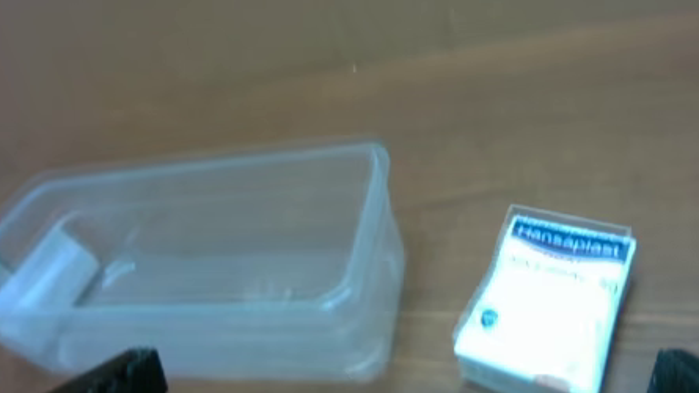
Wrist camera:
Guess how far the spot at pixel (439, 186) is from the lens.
44.0 cm.
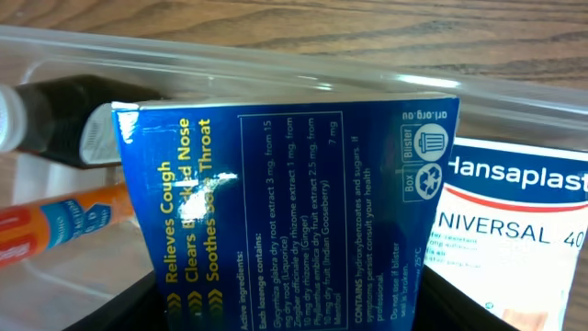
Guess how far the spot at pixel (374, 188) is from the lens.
6.4 cm.
